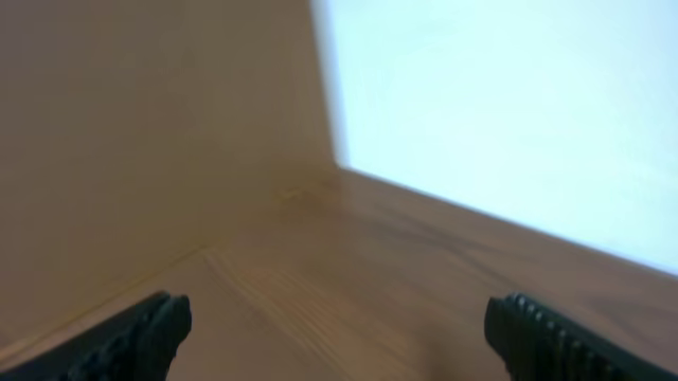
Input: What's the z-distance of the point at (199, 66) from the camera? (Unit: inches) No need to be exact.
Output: Close to 20 in.
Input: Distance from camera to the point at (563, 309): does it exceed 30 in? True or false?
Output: false
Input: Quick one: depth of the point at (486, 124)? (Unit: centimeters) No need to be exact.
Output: Roughly 50 cm from the viewpoint.
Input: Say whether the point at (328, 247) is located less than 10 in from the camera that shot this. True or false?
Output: false
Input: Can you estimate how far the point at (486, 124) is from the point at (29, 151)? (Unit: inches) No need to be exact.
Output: 23 in
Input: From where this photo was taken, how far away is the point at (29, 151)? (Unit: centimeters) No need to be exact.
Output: The point at (29, 151) sits about 39 cm away.
